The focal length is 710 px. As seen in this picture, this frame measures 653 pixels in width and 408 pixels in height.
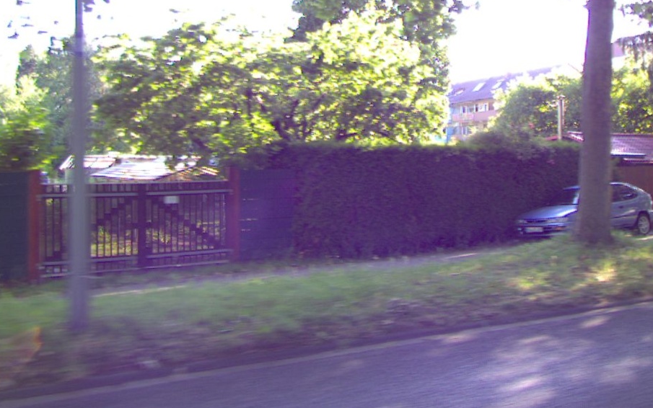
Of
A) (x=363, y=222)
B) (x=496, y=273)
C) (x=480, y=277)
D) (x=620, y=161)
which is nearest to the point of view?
(x=480, y=277)

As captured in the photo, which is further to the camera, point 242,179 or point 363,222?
point 363,222

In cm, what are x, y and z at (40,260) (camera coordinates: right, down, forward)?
(-515, 97, 1302)

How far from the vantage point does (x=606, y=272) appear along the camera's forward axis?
781 cm

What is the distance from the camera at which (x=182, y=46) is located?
17.1 meters

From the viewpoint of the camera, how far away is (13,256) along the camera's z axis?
12.7 m

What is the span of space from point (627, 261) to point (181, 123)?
11.5 meters

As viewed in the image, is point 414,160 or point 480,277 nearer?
point 480,277

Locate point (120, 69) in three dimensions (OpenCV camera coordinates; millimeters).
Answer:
(-5266, -3331, 18137)

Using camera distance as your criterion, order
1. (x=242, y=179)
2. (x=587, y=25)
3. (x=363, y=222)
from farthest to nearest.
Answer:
(x=363, y=222) → (x=242, y=179) → (x=587, y=25)

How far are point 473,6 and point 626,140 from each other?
14.8 metres

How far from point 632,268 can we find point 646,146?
19467mm

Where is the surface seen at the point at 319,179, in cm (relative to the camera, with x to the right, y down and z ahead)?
(-15, -52, 1543)

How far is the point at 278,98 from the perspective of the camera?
62.4ft

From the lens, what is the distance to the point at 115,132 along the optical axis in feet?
62.6

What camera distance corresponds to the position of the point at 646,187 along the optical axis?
2112 cm

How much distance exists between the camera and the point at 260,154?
15243 mm

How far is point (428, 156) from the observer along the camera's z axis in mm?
16832

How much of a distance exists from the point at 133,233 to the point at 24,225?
193 cm

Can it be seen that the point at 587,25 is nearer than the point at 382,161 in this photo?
Yes

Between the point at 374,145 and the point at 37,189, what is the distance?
280 inches

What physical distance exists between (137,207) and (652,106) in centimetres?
2515

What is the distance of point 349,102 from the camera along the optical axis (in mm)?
17432
